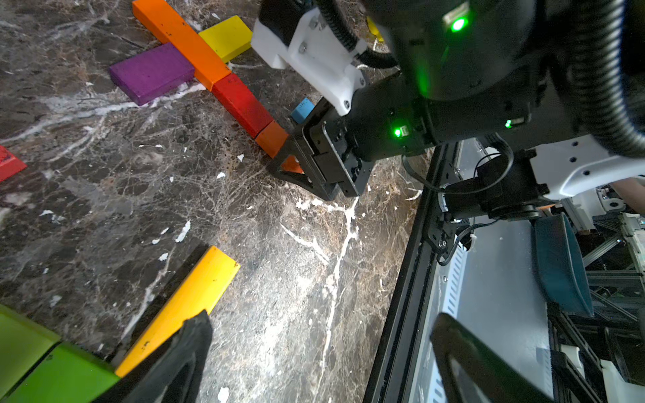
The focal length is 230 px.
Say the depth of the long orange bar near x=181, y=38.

about 21.8 cm

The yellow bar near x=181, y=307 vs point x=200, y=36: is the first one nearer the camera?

yes

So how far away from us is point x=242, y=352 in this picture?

about 19.3 cm

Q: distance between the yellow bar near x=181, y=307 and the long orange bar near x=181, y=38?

about 22.7 cm

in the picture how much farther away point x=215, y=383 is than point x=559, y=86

about 6.7 cm

